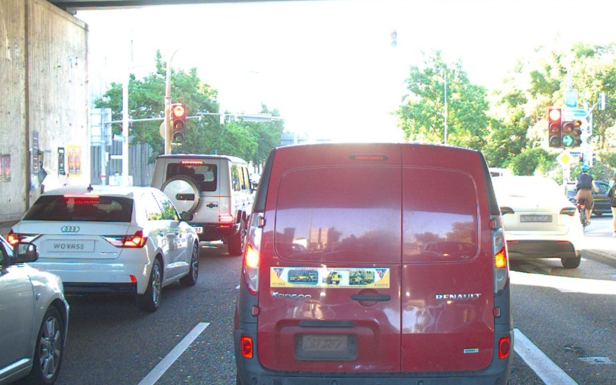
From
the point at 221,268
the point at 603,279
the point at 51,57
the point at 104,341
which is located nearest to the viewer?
the point at 104,341

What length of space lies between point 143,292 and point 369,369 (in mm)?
5406

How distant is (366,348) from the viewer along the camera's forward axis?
5.01m

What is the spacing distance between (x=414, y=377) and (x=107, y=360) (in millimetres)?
3581

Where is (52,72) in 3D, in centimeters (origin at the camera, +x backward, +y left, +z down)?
(-1812, 521, -233)

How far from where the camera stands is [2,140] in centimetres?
1565

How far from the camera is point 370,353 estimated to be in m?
5.02

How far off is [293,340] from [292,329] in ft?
0.22

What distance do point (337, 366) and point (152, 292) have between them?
216 inches

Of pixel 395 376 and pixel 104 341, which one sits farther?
pixel 104 341

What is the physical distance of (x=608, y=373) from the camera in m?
6.97

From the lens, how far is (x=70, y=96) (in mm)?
19261

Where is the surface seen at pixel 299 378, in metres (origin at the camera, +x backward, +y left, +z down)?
(-5.01, 0.05, 1.03)

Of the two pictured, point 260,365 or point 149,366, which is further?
point 149,366

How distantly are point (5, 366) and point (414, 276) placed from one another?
2.75 m

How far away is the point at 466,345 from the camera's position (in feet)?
16.8

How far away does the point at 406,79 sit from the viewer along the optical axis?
75.8 meters

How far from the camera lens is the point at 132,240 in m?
10.0

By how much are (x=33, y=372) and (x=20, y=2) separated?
1172 centimetres

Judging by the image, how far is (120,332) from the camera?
8.98 meters

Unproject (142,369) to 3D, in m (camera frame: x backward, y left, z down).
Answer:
(-7.30, 1.36, 1.40)

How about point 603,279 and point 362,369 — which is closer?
point 362,369

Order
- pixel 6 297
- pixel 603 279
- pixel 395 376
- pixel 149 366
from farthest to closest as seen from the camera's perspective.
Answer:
pixel 603 279 > pixel 149 366 > pixel 6 297 > pixel 395 376
